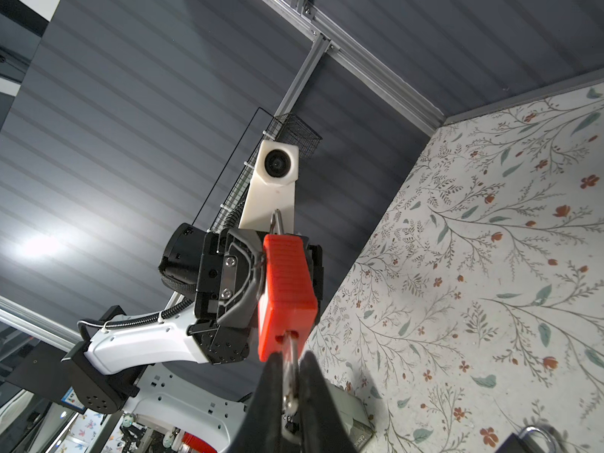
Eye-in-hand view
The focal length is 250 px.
camera depth of the padlock seen at (285, 290) = 10.8 cm
viewer distance to the silver key seen at (290, 355) = 9.8 cm
lens-to-pixel (354, 154) distance = 72.3 cm
